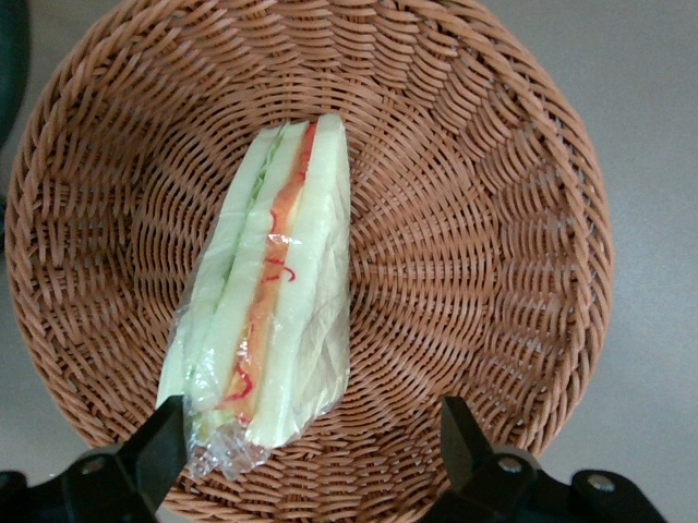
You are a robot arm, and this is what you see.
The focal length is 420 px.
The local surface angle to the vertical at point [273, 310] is 57 degrees.
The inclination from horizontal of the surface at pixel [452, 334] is 10 degrees.
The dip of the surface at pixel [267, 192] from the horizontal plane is 47 degrees.
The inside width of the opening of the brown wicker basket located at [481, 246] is 27.5cm.
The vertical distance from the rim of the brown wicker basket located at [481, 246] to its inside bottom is 4.5cm.
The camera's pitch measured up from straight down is 12 degrees.
